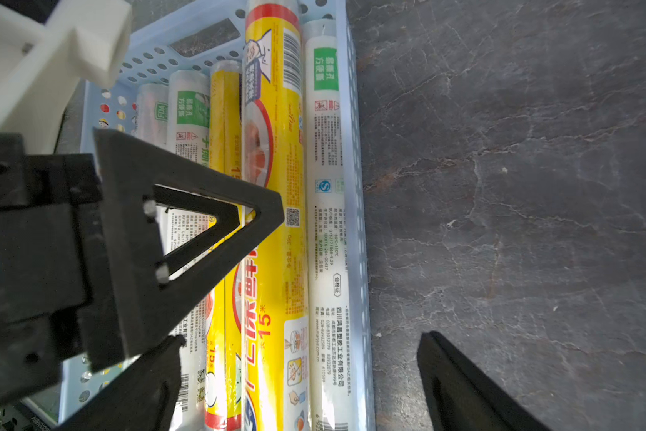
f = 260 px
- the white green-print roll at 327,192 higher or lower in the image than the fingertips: higher
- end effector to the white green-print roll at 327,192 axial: 10.1 centimetres
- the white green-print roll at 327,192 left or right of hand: right
